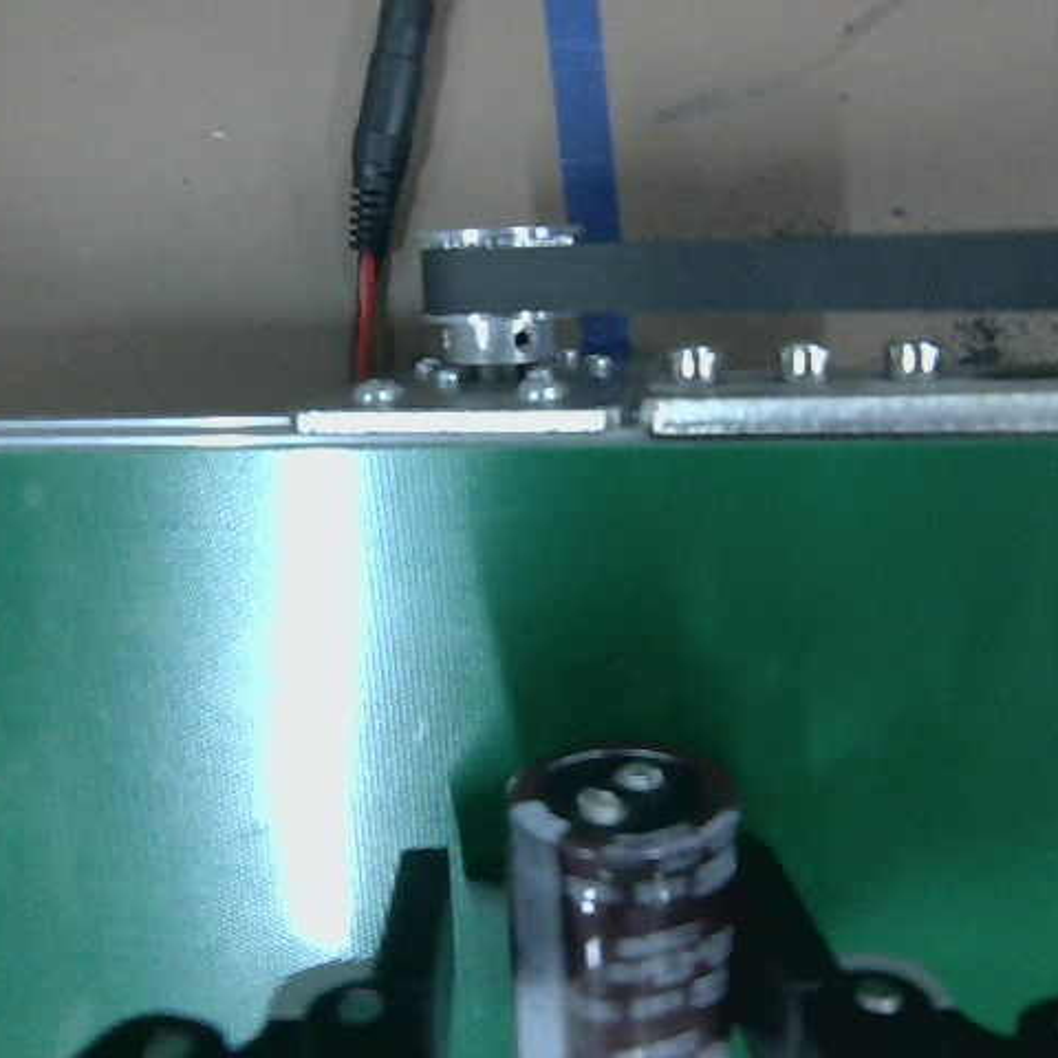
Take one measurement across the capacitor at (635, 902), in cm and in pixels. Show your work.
True size ≈ 2.8 cm
Edge pixels: (512, 902), (730, 902)
Size in the image = 730 − 512 = 218 px
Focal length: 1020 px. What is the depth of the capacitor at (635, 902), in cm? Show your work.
Depth = focal length × true size ÷ size in the image = 1020 × 2.8 ÷ 218 = 13.1 cm
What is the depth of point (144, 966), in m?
0.180
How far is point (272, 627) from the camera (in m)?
0.159
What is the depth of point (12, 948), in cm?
18.5
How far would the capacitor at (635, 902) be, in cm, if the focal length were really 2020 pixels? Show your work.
Depth = focal length × true size ÷ size in the image = 2020 × 2.8 ÷ 218 = 25.9 cm
